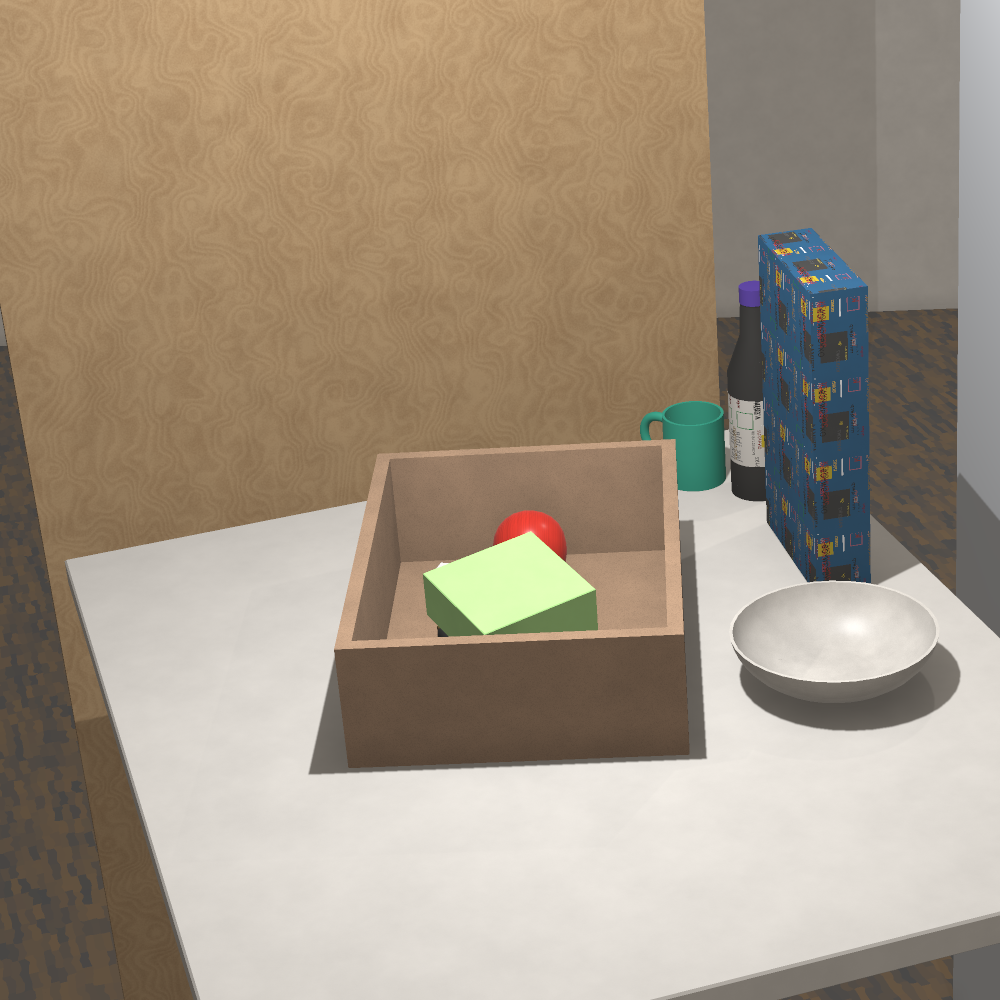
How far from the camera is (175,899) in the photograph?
1944mm

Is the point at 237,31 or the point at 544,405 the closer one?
the point at 237,31

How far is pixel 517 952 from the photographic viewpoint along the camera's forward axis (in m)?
1.84

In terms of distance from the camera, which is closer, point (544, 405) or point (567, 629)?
point (567, 629)

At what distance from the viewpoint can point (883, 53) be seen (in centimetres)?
510.2

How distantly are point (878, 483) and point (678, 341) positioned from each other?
1800mm

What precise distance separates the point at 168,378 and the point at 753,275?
2.85 m

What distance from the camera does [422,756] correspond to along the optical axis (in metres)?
2.10

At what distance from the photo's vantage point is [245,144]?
2602 mm

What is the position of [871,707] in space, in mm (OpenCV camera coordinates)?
(331, 185, 2129)

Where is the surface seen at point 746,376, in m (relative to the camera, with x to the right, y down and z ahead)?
(0.254, -0.127, 2.461)

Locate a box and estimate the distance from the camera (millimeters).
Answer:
[815, 405], 2234 millimeters

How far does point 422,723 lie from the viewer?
2081 mm

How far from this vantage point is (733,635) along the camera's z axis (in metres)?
2.17

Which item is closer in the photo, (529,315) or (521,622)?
(521,622)

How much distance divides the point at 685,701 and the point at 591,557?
1.283 feet

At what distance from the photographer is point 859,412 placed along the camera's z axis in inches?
88.43

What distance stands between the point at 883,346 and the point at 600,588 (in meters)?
2.93
